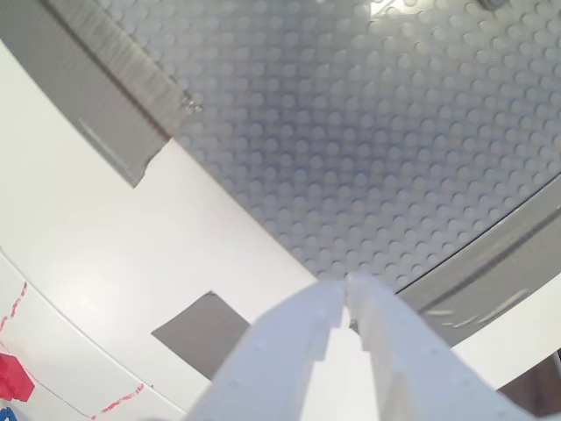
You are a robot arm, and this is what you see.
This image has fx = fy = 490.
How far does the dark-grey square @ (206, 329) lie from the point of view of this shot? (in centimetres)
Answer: Looks like 22.5 cm.
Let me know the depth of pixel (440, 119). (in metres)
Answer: The depth is 0.170 m.
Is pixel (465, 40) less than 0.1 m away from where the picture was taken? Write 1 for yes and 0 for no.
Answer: 0
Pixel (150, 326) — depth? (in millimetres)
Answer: Roughly 228 mm from the viewpoint.
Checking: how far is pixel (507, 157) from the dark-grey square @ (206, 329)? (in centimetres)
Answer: Roughly 16.0 cm.
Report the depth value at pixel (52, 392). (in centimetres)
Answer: I'd estimate 27.3 cm.
